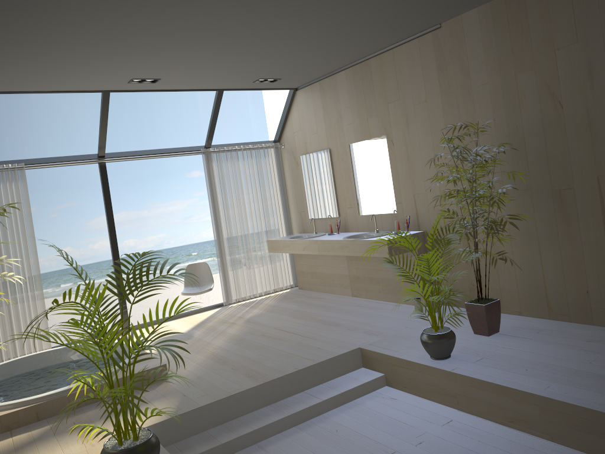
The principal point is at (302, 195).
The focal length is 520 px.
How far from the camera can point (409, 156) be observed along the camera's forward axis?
5.51m

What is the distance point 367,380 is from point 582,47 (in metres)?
3.02

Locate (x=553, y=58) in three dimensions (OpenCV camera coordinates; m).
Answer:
(1.98, -1.07, 4.11)

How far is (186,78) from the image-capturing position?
565cm

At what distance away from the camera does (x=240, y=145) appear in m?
7.28

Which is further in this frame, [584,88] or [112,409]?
[584,88]

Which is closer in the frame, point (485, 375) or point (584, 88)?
point (485, 375)

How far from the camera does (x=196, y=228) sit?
17.0m

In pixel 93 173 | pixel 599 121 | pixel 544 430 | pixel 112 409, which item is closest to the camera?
pixel 112 409

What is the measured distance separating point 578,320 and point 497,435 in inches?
60.1

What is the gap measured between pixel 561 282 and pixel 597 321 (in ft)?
1.26

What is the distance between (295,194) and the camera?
24.4ft

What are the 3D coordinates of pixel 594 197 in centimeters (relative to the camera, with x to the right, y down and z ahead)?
(222, 2, 398)

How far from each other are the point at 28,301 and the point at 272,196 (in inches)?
129

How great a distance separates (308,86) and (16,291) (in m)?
4.16

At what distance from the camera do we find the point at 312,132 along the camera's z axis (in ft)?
22.6

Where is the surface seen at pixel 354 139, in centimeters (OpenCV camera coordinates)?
(61, -67, 621)

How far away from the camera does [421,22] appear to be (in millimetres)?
4820

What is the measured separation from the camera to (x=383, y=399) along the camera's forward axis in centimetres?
393

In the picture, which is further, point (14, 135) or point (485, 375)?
point (14, 135)

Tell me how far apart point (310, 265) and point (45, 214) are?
11090 mm

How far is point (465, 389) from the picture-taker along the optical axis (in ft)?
11.5

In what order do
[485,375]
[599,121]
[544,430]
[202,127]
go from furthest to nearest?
1. [202,127]
2. [599,121]
3. [485,375]
4. [544,430]
